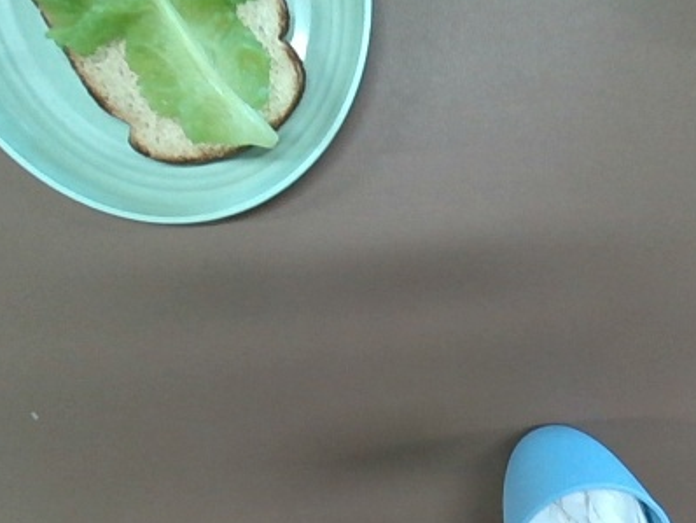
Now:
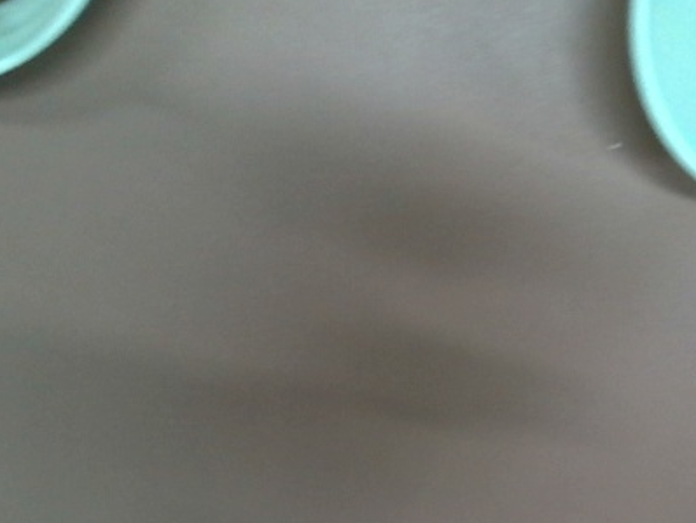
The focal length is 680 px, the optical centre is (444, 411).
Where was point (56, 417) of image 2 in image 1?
[386, 444]
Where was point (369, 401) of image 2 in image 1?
[635, 325]
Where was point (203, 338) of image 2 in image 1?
[487, 326]
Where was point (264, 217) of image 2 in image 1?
[509, 204]
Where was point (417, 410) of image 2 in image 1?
[676, 317]
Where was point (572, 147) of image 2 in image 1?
out of view
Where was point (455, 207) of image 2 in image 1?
[657, 130]
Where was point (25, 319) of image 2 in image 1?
[344, 369]
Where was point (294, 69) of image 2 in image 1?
[501, 76]
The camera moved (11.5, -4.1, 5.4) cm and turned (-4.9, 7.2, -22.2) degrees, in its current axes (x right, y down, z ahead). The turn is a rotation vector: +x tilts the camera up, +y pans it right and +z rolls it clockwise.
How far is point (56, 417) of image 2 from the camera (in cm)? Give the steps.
Same point in image 1: (386, 444)
Lens distortion: small
Without the rotation = (386, 444) rotated by (4.9, -7.2, 22.2) degrees = (303, 346)
Parallax in x = 303 - 56 = 247 px
Pixels from centre = 303 - 444 = -141 px
Depth = (focal length × move right - pixels from centre × move ahead) / parallax = (680 × 11.5 - (-141) × 5.4) / 247 = (7820 - (-761.4)) / 247 = 8581.4 / 247 = 34.7 cm
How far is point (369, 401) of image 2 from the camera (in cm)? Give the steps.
Same point in image 1: (635, 325)
Lens distortion: small
Without the rotation = (635, 325) rotated by (4.9, -7.2, 22.2) degrees = (578, 331)
Parallax in x = 578 - 369 = 209 px
Pixels from centre = 578 - 444 = 134 px
Depth = (focal length × move right - pixels from centre × move ahead) / parallax = (680 × 11.5 - 134 × 5.4) / 209 = (7820 - 723.6) / 209 = 7096.4 / 209 = 34.0 cm
